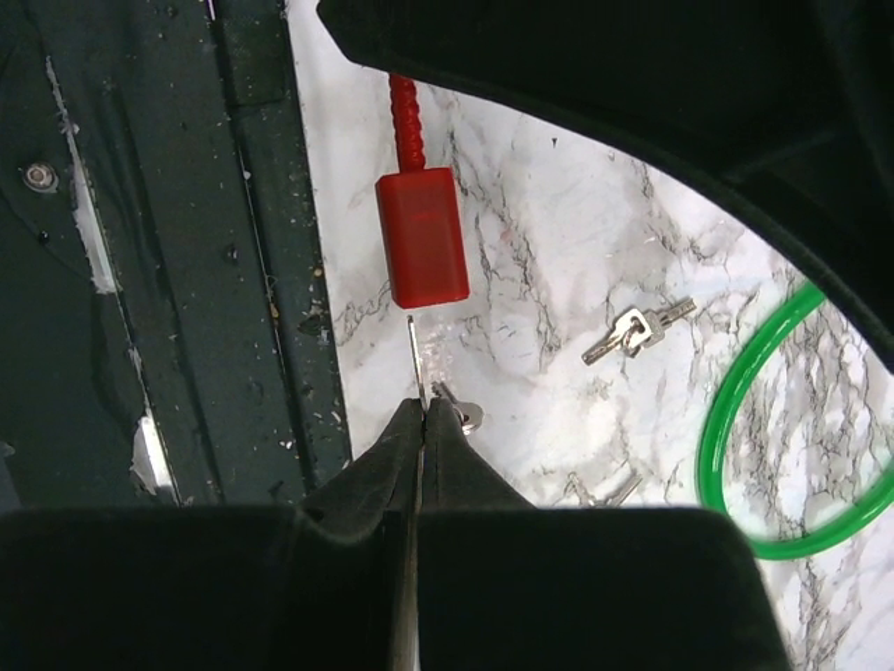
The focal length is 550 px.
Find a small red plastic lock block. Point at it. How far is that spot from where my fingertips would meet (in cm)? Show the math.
Where the fingertips would meet: at (428, 411), depth: about 14.9 cm
Small red plastic lock block: at (416, 201), depth: about 12.4 cm
Forward = object depth - fingertip depth = 12.4 - 14.9 = -2.5 cm
Right of the fingertips: about -0.2 cm
Down from the fingertips: about -5.0 cm
Distance = sqrt(forward^2 + right^2 + down^2) = sqrt((-2.5)^2 + (-0.2)^2 + (-5.0)^2) = 5.6 cm
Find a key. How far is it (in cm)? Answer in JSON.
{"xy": [632, 332], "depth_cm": 30.9}
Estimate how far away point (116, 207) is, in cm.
22.7
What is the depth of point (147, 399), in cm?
25.0
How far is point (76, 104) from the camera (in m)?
0.214
